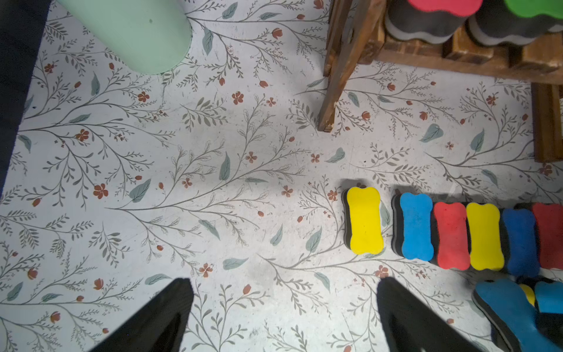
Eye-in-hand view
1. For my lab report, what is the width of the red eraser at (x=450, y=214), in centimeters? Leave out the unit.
3.2
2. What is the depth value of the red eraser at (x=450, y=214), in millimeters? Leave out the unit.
226
